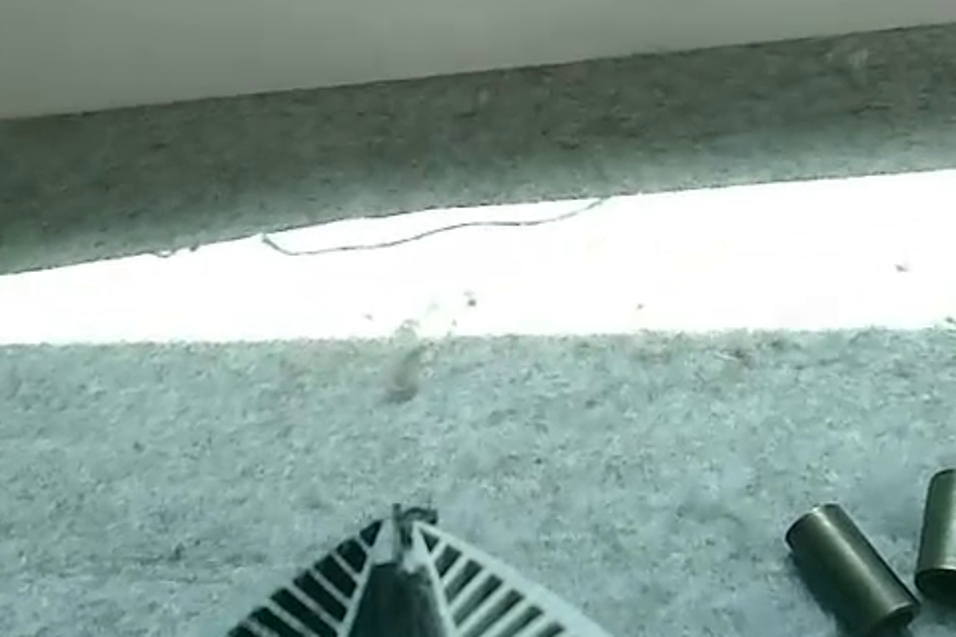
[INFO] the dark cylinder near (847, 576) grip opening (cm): 1.9
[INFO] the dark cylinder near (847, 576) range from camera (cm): 23.5
